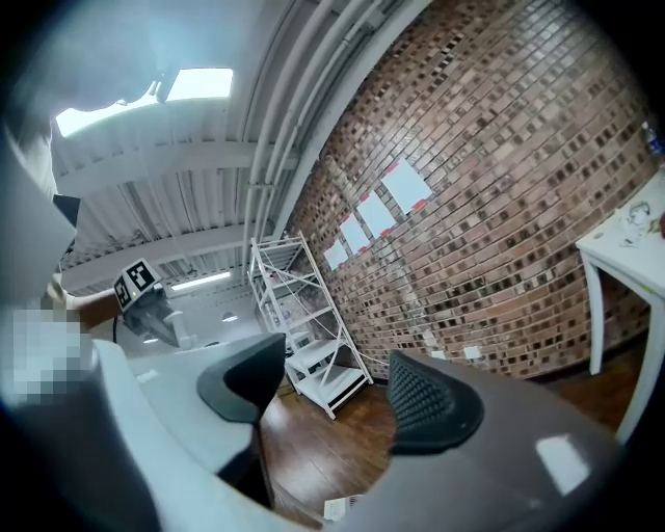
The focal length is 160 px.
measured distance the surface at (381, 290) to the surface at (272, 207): 2.1 meters
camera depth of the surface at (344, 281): 1.5 meters
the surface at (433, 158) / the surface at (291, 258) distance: 2.0 meters
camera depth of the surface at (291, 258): 2.2 meters
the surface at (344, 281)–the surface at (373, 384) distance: 1.2 meters
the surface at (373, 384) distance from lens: 1.4 meters
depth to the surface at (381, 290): 1.2 meters
